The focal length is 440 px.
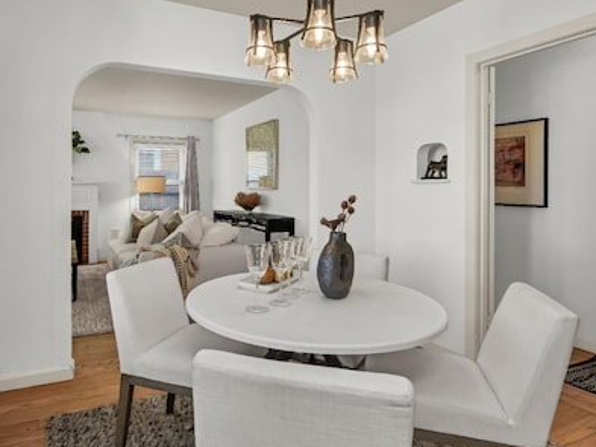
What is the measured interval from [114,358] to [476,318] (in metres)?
2.40

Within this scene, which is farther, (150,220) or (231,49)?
(150,220)

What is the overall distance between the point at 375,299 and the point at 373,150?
2.03 meters

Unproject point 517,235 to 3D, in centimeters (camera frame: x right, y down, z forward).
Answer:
(176, 8, 386)

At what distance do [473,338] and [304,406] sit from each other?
2.44 meters

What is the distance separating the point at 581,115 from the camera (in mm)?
3403

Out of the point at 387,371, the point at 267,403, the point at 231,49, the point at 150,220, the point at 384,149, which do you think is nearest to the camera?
the point at 267,403

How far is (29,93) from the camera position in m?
2.34

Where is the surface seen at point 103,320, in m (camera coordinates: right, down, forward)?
(-1.69, 0.84, 3.70)

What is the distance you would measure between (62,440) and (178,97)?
462 cm

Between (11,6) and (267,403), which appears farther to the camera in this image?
(11,6)

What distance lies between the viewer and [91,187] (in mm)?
6551

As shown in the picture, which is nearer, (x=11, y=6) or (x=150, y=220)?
(x=11, y=6)

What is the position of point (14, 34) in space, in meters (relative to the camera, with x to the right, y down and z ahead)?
(-1.62, -1.08, 2.28)

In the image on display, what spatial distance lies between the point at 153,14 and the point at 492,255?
2708mm

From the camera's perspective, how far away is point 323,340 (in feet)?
4.70

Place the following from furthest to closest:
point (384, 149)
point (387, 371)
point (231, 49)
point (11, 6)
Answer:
point (384, 149)
point (231, 49)
point (11, 6)
point (387, 371)

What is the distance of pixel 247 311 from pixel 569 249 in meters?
2.87

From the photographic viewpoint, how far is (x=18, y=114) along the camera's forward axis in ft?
7.60

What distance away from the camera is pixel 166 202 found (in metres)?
7.43

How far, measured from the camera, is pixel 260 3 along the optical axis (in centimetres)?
282

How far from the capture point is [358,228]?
145 inches

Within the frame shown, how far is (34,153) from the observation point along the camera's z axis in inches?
93.6
